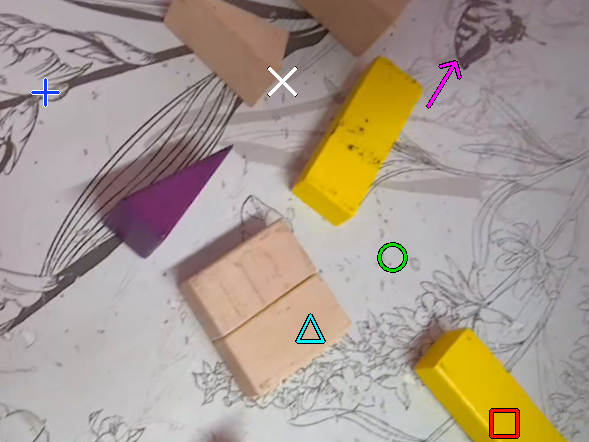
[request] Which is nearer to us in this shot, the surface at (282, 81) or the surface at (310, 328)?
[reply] the surface at (310, 328)
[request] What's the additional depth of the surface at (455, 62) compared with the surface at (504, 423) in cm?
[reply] about 9.2 centimetres
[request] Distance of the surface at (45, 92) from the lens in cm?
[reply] about 27.5 centimetres
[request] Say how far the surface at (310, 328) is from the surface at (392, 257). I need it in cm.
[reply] about 7.4 centimetres
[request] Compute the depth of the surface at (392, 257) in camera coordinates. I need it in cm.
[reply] about 34.4 centimetres
